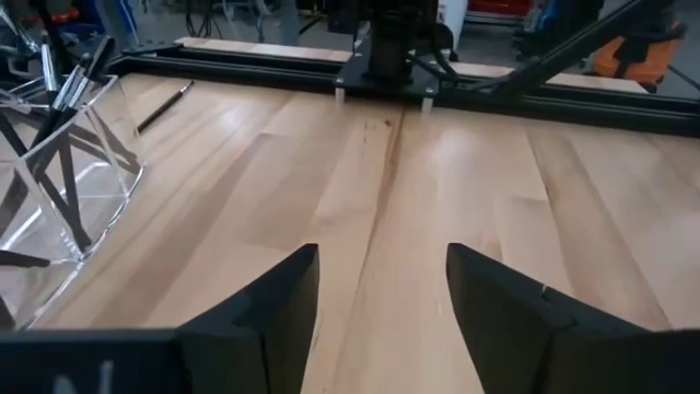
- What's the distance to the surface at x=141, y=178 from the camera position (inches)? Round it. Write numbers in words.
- Twelve inches
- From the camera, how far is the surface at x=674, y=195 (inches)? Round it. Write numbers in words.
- Twelve inches
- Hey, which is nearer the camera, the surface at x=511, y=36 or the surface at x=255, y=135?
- The surface at x=255, y=135
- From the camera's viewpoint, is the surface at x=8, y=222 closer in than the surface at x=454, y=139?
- Yep
